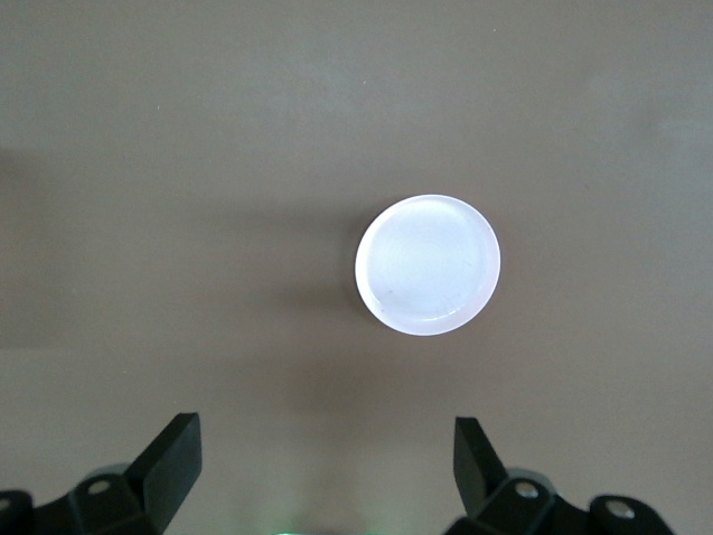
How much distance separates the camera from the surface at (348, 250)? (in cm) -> ~55.8 centimetres
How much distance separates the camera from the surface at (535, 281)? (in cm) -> ~57.8 centimetres
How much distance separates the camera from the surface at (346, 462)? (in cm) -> ~64.2 centimetres
